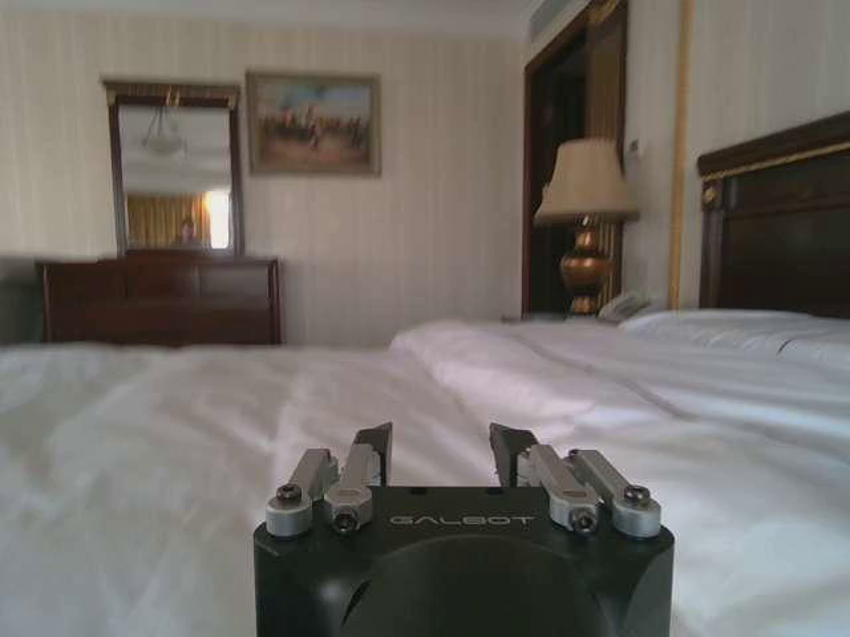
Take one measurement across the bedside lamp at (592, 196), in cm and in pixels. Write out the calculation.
True size ≈ 59.3 cm
Opposite edges: (563, 279), (613, 141)
Size in the image = sqrt((613 - 563)^2 + (279 - 141)^2) = 147 px
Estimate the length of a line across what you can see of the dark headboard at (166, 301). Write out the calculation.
True size ≈ 112.9 cm
Opposite edges: (44, 301), (278, 301)
Size in the image = 278 - 44 = 234 px
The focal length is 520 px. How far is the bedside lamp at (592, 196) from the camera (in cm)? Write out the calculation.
Depth = focal length * true size / size in the image = 520 * 59.3 / 147 = 209.8 cm
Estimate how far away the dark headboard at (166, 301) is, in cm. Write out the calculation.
Depth = focal length * true size / size in the image = 520 * 112.9 / 234 = 250.9 cm
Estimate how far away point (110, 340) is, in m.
2.647
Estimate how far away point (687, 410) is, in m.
0.516
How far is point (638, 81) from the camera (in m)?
2.167
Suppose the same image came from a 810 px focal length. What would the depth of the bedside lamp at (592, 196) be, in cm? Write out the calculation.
Depth = focal length * true size / size in the image = 810 * 59.3 / 147 = 326.8 cm
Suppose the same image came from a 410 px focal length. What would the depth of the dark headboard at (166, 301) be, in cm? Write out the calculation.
Depth = focal length * true size / size in the image = 410 * 112.9 / 234 = 197.8 cm
